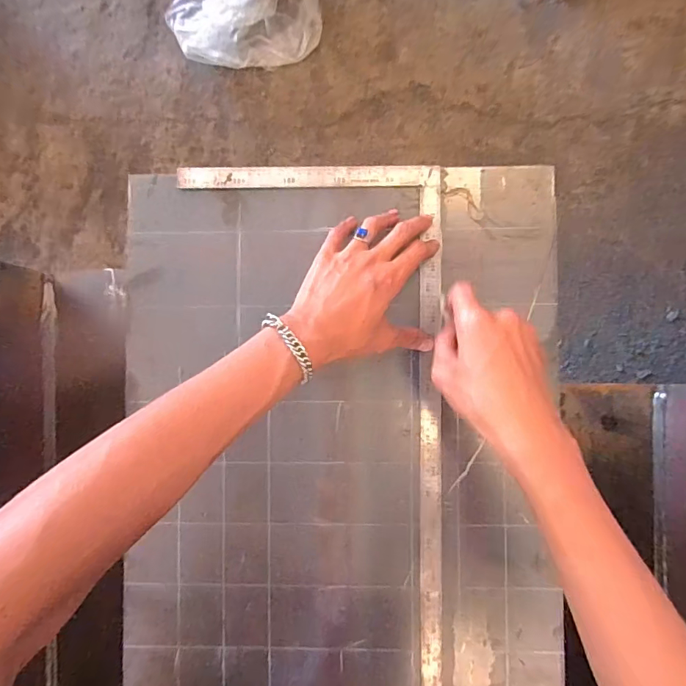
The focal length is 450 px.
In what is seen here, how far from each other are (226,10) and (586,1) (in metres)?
0.95

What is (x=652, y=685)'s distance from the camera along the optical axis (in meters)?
0.25

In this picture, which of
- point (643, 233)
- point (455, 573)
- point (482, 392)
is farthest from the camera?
point (643, 233)

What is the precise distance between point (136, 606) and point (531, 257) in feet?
1.70

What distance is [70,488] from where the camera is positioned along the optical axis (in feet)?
0.71

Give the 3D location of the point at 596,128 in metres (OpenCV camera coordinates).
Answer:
(0.655, -0.556, 1.204)

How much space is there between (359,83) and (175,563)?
4.074 feet

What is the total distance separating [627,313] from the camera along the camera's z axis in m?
1.19

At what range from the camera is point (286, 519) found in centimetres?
43.7

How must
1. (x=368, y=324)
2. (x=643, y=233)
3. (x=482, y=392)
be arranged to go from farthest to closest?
1. (x=643, y=233)
2. (x=368, y=324)
3. (x=482, y=392)

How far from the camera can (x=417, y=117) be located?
1.23 meters

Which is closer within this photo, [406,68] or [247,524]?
[247,524]

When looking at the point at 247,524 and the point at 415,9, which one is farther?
the point at 415,9

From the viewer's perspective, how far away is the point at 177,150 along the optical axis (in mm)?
1281

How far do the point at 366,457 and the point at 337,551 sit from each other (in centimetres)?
9.6

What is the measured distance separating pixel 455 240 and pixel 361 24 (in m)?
1.12

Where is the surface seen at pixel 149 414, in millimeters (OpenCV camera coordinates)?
(-115, 43, 260)

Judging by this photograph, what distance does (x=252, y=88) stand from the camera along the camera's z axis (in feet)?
4.13

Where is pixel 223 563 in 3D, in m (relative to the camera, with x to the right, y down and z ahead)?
(-0.118, 0.217, 0.431)

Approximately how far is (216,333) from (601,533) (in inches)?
14.15

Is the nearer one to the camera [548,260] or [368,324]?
[368,324]

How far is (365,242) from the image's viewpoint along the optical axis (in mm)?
395

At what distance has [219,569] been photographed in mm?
431
